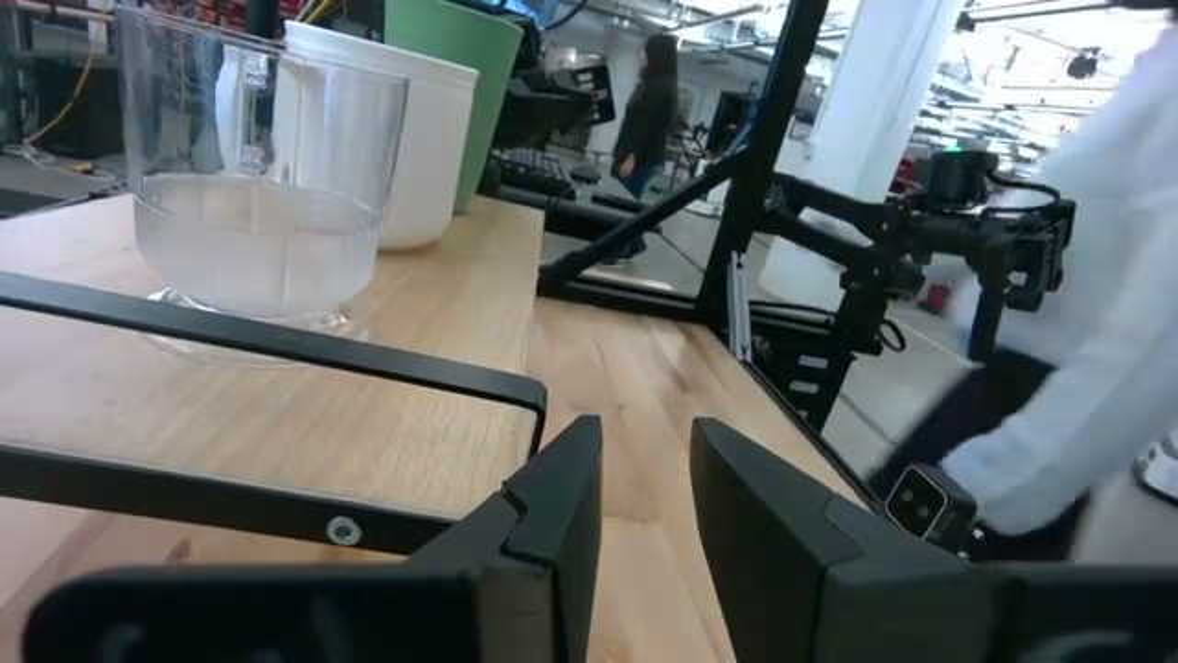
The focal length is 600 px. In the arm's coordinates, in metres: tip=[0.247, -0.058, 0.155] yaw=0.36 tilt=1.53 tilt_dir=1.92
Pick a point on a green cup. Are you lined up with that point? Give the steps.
Green cup: at (435, 28)
Where the gripper would land if lowered straight down: (595, 603)
Error right in the image ≈ -0.136 m
Error up in the image ≈ 0.337 m
Image right, in the arm's axes = (cos(yaw), sin(yaw)) = (cos(0.36), sin(0.36)) = (0.936, 0.352)
Image up, in the arm's axes = (-sin(yaw), cos(yaw)) = (-0.352, 0.936)
Move = error right × image right + error up × image up = -0.136 × (0.936, 0.352) + 0.337 × (-0.352, 0.936) = (-0.246, 0.268) m
New position = tip + move = (0.247, -0.058) + (-0.246, 0.268) = (0.001, 0.210) m
Distance to move = √((-0.246)² + 0.268²) = 0.364 m
Lined up (within 0.02 m)? 0.364 ≥ 0.02, so no
